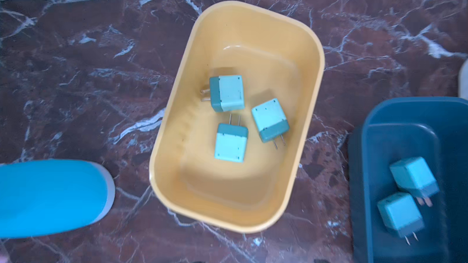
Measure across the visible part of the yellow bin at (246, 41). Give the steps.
Physical size ≈ 24.6 cm
Edges: (205, 222), (272, 12)
Apparent size = √((272 - 205)² + (222 - 12)²) = 220 px
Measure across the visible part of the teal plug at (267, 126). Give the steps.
Physical size ≈ 4.1 cm
Edges: (258, 130), (286, 119)
Apparent size = √((286 - 258)² + (130 - 119)²) = 30 px
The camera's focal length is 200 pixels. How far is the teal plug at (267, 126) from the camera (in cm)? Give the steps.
Depth = focal length × physical size / apparent size = 200 × 4.1 / 30 = 27.3 cm
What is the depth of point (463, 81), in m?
0.297
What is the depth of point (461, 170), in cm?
26.9
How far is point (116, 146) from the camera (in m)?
0.287
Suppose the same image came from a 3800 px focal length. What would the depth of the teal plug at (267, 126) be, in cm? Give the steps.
Depth = focal length × physical size / apparent size = 3800 × 4.1 / 30 = 519.3 cm
